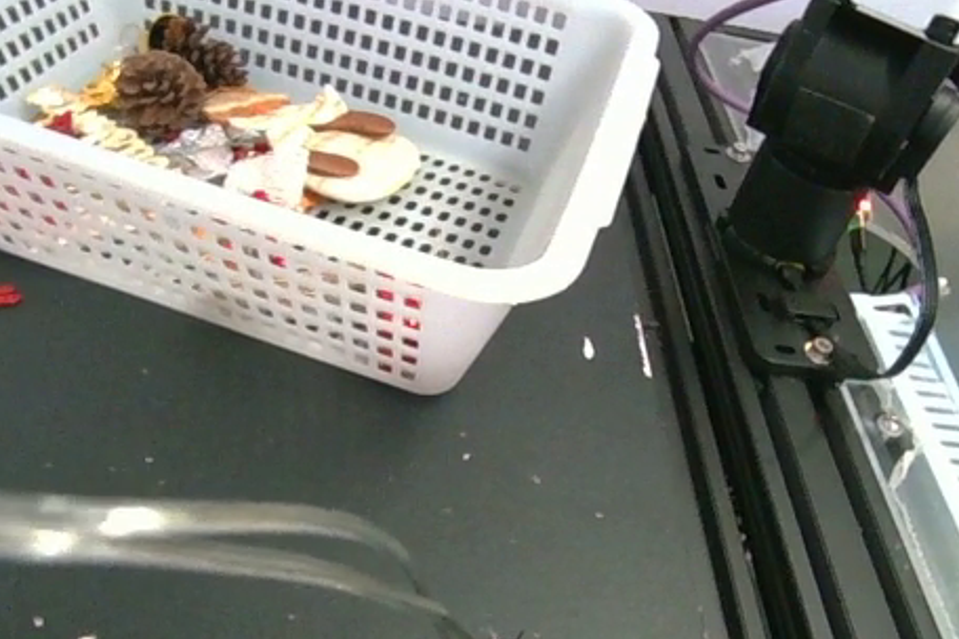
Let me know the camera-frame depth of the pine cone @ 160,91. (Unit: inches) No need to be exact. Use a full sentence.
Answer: The depth of the pine cone @ 160,91 is 17in.
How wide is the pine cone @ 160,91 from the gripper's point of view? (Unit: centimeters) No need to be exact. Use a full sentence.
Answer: The physical width of the pine cone @ 160,91 comes out to 4cm.
